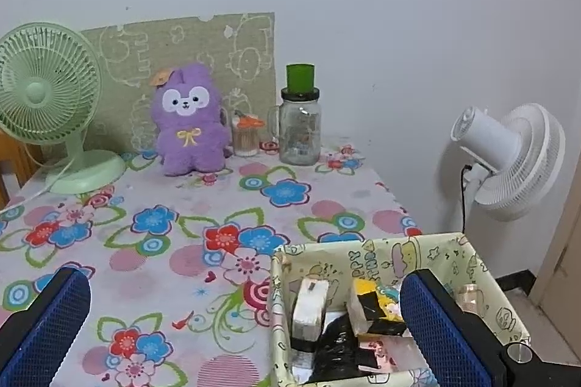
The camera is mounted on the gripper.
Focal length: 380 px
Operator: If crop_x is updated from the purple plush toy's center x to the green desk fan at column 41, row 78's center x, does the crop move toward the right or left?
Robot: left
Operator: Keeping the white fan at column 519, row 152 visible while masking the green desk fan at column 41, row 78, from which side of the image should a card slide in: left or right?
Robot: left
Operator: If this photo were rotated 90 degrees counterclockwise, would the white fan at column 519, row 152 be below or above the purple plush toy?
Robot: above
